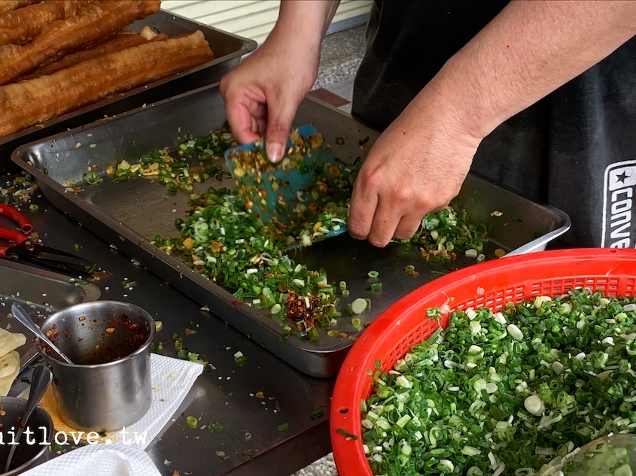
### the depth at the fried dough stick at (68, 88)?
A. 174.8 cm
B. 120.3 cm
B

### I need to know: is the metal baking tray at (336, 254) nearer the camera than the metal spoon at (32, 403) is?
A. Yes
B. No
B

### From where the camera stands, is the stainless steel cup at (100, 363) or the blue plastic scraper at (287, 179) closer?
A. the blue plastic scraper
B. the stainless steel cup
B

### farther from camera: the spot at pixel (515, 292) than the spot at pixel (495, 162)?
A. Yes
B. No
B

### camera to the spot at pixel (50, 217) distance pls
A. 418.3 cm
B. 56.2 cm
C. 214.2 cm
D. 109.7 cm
D

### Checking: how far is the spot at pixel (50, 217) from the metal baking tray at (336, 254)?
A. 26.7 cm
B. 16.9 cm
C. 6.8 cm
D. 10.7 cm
A

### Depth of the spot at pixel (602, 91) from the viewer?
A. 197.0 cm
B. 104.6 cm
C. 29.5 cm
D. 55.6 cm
B

